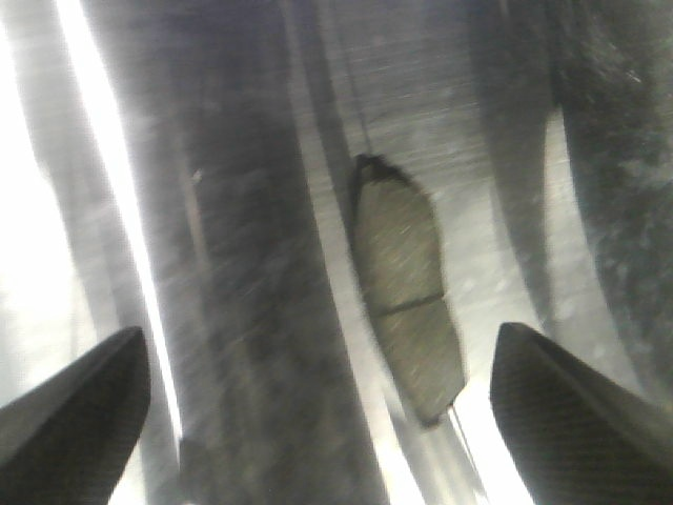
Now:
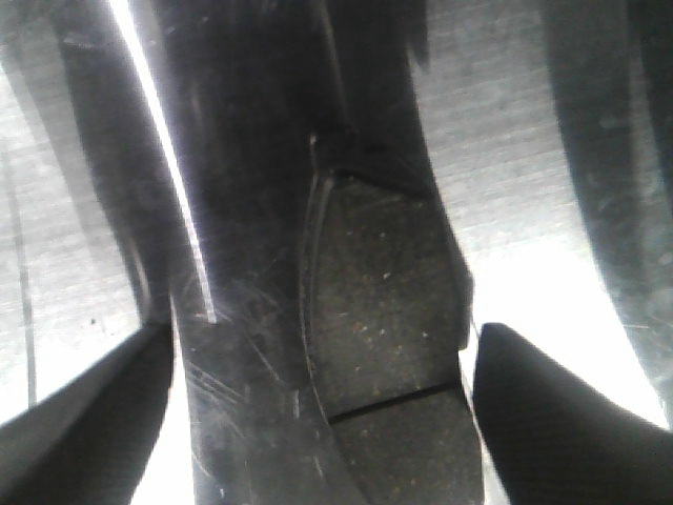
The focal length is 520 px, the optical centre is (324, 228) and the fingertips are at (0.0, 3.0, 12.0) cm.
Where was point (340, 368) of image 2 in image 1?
[385, 281]
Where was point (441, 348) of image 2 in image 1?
[437, 271]
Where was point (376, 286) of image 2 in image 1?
[403, 233]
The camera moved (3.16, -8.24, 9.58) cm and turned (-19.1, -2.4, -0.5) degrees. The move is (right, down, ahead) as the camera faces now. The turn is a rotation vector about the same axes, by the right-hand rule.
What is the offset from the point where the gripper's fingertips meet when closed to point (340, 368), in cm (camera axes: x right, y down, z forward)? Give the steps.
Match in image 1: (385, 281)
Lens distortion: small
With the camera's turn undone = (385, 281) rotated by (19.1, 2.4, 0.5) degrees = (409, 106)
Disparity in y = 106 − 368 = -262 px
Pixels from centre = 106 − 228 = -122 px
Depth = (focal length × move down − pixels from centre × move ahead) ÷ disparity = (520 × (-8.24) − (-122) × 9.58) ÷ (-262) = (-4284.8 − (-1168.76)) ÷ (-262) = -3116.04 ÷ (-262) = 11.9 cm
Right of the camera = (x − centre x) × depth ÷ focal length = (340 − 324) × 11.9 ÷ 520 = 0.4 cm
Down from the camera = (y − centre y) × depth ÷ focal length = (368 − 228) × 11.9 ÷ 520 = 3.2 cm
Offset = (right, down, depth) − fingertips = (0.4, 3.2, 11.9) − (0.0, 3.0, 12.0) = (0.4, 0.2, -0.1) cm
Between the fingers? yes
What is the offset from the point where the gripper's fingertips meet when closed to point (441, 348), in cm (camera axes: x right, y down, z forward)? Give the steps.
Match in image 1: (437, 271)
Lens distortion: small
With the camera's turn undone = (437, 271) rotated by (19.1, 2.4, 0.5) degrees = (464, 95)
Disparity in y = 95 − 348 = -253 px
Pixels from centre = 95 − 228 = -133 px
Depth = (focal length × move down − pixels from centre × move ahead) ÷ disparity = (520 × (-8.24) − (-133) × 9.58) ÷ (-253) = (-4284.8 − (-1274.14)) ÷ (-253) = -3010.66 ÷ (-253) = 11.9 cm
Right of the camera = (x − centre x) × depth ÷ focal length = (441 − 324) × 11.9 ÷ 520 = 2.7 cm
Down from the camera = (y − centre y) × depth ÷ focal length = (348 − 228) × 11.9 ÷ 520 = 2.7 cm
Offset = (right, down, depth) − fingertips = (2.7, 2.7, 11.9) − (0.0, 3.0, 12.0) = (2.7, -0.3, -0.1) cm
Between the fingers? maybe
